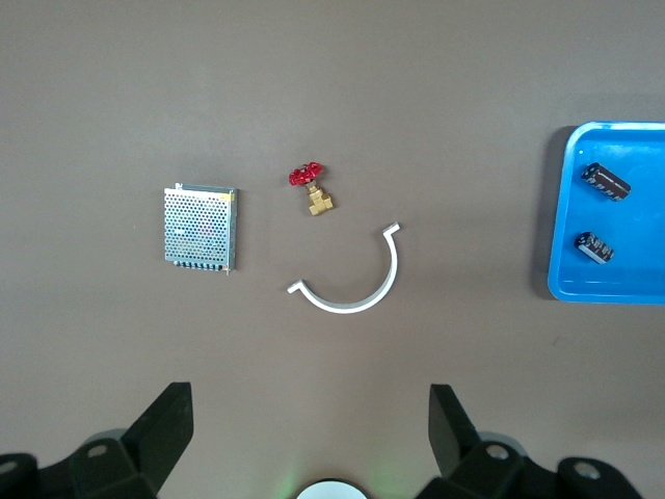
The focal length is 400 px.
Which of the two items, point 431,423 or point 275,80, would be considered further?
point 275,80

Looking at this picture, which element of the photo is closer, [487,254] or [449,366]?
[487,254]

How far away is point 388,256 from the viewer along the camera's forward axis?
635 mm

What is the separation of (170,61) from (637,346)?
85.5 centimetres

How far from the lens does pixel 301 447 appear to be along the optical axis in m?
0.711

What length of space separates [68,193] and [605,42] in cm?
83.1

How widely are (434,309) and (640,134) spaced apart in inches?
15.12

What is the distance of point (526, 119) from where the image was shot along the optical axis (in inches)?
23.05

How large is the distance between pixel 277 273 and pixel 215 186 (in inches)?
6.57

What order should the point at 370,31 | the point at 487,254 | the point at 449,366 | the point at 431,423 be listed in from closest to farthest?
the point at 431,423 < the point at 370,31 < the point at 487,254 < the point at 449,366

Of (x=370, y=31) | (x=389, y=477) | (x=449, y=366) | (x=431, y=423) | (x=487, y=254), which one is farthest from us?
(x=389, y=477)

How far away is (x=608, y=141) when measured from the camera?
58.6 cm

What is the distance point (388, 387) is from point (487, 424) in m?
0.186

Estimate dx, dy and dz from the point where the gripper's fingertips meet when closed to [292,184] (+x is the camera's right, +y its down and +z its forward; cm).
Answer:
(-5.2, -16.2, 41.9)

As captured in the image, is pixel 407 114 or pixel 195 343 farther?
pixel 195 343

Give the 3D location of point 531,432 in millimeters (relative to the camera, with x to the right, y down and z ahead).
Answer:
(338, 309, 689)

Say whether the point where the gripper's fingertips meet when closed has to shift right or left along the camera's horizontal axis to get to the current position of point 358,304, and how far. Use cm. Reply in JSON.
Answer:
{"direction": "right", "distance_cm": 4.7}

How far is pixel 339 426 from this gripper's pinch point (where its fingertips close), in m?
0.587

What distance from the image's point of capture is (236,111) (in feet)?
1.963

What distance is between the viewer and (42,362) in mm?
695

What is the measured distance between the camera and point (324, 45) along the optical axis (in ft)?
1.886

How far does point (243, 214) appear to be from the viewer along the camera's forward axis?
2.067 ft

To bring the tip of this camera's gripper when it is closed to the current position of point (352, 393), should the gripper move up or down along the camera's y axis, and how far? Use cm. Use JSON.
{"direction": "down", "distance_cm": 17.6}

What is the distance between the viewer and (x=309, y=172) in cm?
57.9

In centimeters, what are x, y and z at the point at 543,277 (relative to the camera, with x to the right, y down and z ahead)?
(32.9, 3.7, 63.4)

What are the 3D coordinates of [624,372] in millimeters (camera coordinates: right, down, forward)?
(479, 197, 661)

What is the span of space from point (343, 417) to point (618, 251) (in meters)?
0.520
